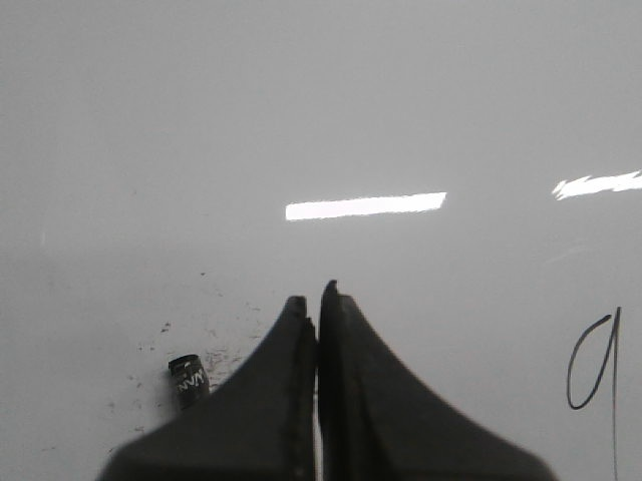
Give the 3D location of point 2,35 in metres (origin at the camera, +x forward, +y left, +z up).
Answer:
(0.309, 0.200, 0.114)

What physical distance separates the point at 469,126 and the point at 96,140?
9.98 inches

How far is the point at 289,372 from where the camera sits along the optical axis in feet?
0.26

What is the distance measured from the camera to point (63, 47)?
0.32 m

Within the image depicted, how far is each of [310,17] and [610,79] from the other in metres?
0.23

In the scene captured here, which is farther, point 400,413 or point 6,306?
point 6,306

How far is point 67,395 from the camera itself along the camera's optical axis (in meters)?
0.31

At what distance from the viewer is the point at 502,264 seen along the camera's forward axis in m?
0.35

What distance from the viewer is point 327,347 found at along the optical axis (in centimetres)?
10.7

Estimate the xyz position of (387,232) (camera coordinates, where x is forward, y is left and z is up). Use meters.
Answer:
(0.345, -0.046, -0.010)

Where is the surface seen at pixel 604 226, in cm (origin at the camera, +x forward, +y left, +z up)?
(36.5, -20.8, -0.6)

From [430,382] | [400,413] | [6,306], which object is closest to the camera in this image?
[400,413]

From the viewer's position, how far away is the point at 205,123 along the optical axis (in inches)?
12.90

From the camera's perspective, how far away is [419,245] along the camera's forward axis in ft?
1.14

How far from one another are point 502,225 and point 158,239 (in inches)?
9.40

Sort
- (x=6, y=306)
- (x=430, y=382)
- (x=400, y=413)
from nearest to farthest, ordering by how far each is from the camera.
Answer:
(x=400, y=413) → (x=6, y=306) → (x=430, y=382)

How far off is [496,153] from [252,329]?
8.35 inches

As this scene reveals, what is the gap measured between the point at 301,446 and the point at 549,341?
0.35 meters

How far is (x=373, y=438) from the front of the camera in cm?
6.3

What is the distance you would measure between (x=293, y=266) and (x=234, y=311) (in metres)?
0.05

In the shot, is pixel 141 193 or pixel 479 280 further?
pixel 479 280

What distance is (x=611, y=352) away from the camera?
364 millimetres

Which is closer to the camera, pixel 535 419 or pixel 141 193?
pixel 141 193
